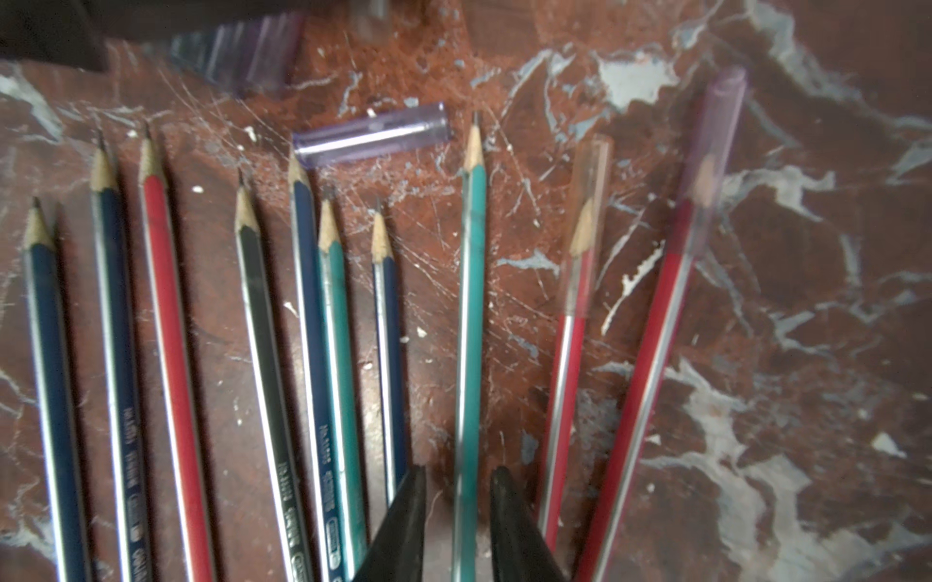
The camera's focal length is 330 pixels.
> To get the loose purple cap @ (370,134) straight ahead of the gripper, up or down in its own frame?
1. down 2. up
2
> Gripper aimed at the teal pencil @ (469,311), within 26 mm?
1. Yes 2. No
2
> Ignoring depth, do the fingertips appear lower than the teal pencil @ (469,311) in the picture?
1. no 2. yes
2
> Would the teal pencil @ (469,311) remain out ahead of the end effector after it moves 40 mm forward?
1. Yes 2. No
2
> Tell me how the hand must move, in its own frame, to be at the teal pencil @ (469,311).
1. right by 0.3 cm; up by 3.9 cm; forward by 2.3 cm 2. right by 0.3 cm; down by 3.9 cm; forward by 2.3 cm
1
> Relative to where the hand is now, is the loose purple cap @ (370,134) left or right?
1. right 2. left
2
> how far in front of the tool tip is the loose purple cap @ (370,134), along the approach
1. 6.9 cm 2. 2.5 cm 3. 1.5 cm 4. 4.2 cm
4
